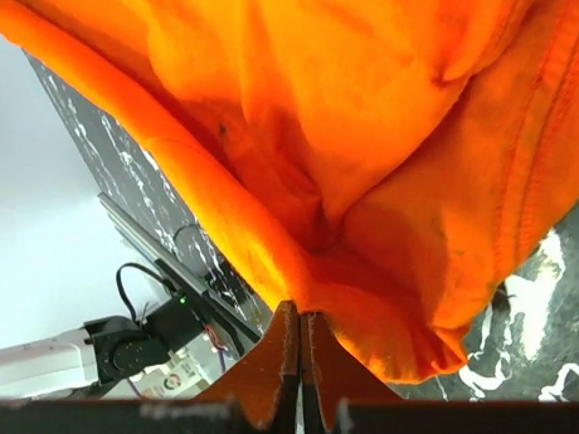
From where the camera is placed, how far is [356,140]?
0.570ft

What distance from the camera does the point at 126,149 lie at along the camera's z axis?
0.514m

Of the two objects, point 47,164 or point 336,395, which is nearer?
point 336,395

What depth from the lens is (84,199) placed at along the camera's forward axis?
2.737ft

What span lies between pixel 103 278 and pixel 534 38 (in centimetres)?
92.0

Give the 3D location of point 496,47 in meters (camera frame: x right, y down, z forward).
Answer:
(0.049, -0.040, 0.116)

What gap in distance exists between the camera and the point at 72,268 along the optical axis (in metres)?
0.878

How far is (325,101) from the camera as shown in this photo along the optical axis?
0.181m

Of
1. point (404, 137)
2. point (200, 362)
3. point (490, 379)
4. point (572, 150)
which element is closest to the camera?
point (572, 150)

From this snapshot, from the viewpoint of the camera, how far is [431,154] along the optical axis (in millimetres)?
158

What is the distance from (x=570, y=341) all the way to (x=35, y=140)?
0.756m

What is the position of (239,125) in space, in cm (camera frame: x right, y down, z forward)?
(-2.5, -4.6, 25.3)

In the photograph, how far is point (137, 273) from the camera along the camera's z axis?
0.932 meters

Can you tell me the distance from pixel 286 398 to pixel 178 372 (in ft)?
3.906

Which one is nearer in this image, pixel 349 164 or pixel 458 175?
pixel 458 175

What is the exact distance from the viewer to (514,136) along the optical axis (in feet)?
0.424

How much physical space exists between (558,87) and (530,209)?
0.034 meters

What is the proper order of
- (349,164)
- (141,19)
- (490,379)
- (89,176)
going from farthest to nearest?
1. (89,176)
2. (141,19)
3. (490,379)
4. (349,164)

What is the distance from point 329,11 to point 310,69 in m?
0.025

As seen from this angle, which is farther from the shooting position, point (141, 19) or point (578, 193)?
point (141, 19)

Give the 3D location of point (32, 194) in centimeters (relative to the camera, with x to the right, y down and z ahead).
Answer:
(-39.8, -3.4, 77.4)

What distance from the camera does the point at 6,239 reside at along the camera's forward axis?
78.4 cm

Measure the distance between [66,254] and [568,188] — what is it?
868mm
